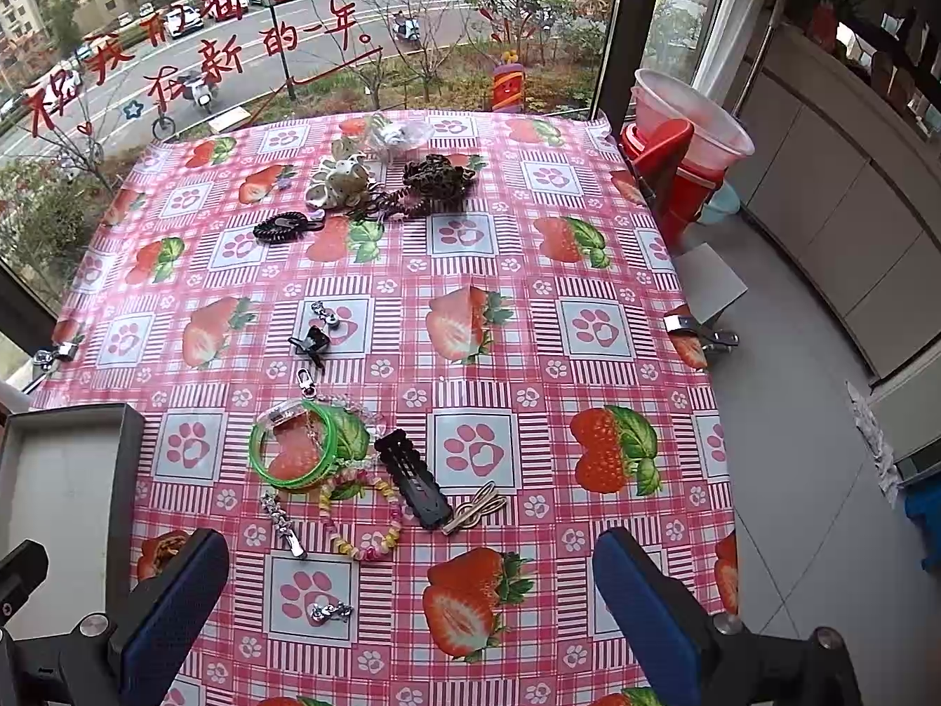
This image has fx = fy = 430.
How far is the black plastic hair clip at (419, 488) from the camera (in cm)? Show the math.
Physical size ≈ 8.3 cm
Endpoints: (386, 434), (441, 524)
Size in pixels = sqrt((441 - 386)^2 + (524 - 434)^2) = 105 px
Distance from the camera = focal length * physical size / size in pixels = 430 * 8.3 / 105 = 34.0 cm
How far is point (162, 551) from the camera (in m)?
0.315
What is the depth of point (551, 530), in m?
0.319
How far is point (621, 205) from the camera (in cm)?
46.5
